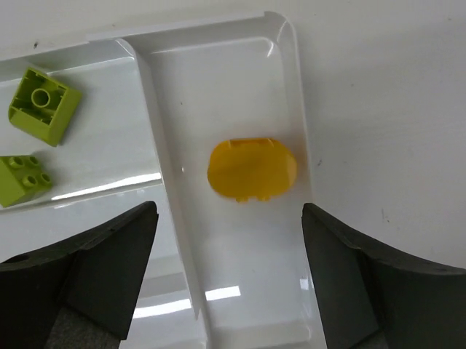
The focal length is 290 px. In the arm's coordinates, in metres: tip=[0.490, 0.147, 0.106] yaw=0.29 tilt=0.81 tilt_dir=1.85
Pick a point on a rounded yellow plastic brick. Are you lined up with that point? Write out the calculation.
Rounded yellow plastic brick: pixel (253, 169)
Spot straight below the gripper: (231, 194)
Error right in the image: about 0.015 m
Error up in the image: about 0.019 m
Image right, in the arm's axes = (cos(yaw), sin(yaw)) = (cos(0.29), sin(0.29)) = (0.958, 0.286)
Image up, in the arm's axes = (-sin(yaw), cos(yaw)) = (-0.286, 0.958)
Move = error right * image right + error up * image up = 0.015 * (0.958, 0.286) + 0.019 * (-0.286, 0.958) = (0.009, 0.022) m
Goal = tip + move = (0.490, 0.147) + (0.009, 0.022) = (0.499, 0.169) m
Length of the move = sqrt(0.009^2 + 0.022^2) = 0.024 m
Lined up (within 0.02 m)? 0.024 >= 0.02, so no
